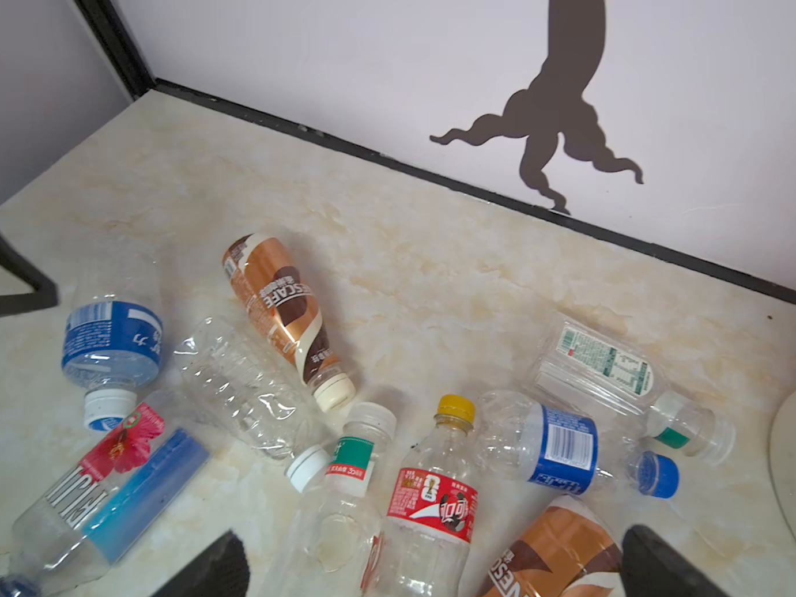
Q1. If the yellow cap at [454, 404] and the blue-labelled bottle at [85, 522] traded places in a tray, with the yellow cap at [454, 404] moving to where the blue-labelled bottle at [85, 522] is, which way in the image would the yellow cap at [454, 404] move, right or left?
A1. left

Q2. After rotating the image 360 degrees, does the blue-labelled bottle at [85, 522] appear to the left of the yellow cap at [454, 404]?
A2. yes

